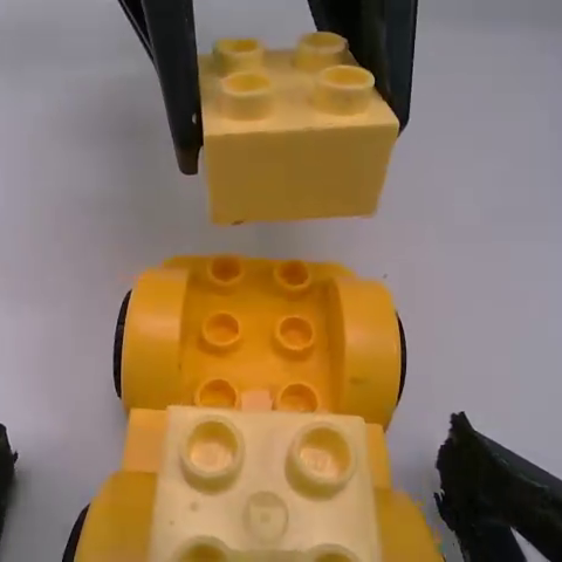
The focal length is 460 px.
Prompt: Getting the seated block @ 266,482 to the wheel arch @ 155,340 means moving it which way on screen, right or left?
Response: left

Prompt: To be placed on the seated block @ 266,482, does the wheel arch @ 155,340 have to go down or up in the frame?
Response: down

